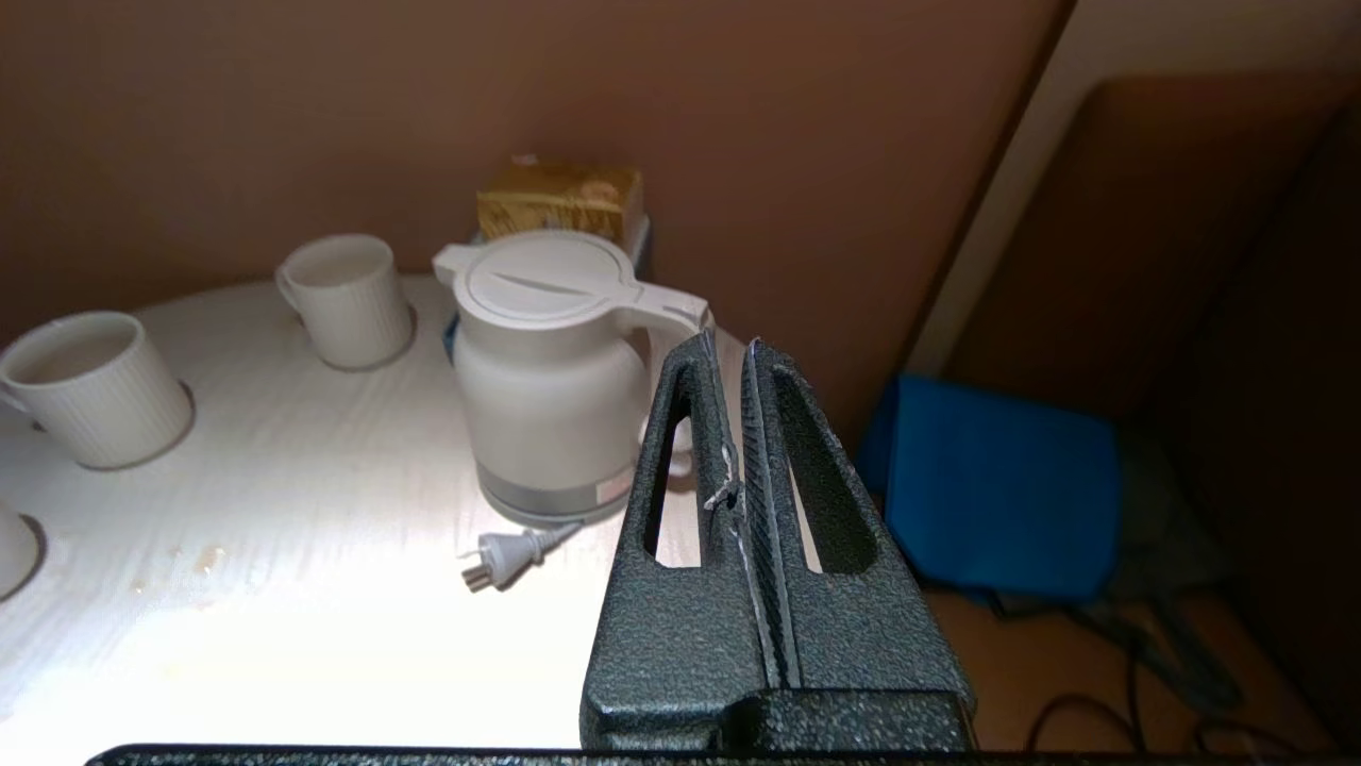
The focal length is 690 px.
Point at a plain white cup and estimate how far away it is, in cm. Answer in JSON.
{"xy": [356, 296], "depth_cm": 60.3}
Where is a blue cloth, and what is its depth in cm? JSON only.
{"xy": [990, 466], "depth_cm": 81.4}
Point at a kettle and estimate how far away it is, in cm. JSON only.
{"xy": [555, 301], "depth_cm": 42.2}
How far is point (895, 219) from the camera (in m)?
0.777
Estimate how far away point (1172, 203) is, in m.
0.686
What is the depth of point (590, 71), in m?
0.643
